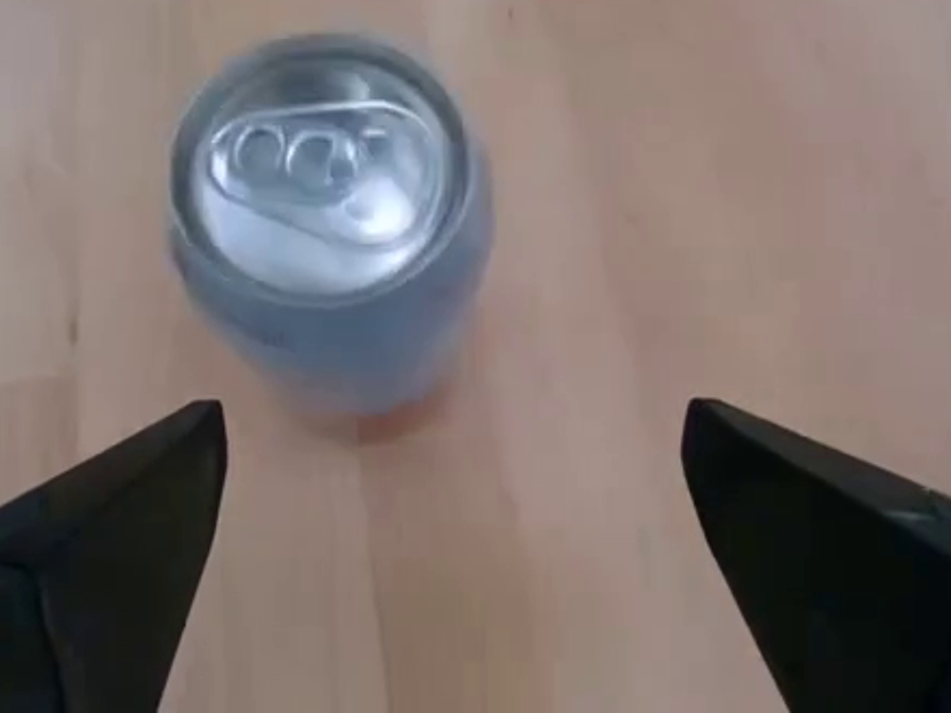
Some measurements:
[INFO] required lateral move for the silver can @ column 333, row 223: left
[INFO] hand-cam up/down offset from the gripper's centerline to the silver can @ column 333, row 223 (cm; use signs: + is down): -2.7
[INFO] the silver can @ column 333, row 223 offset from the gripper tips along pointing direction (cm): 3.5
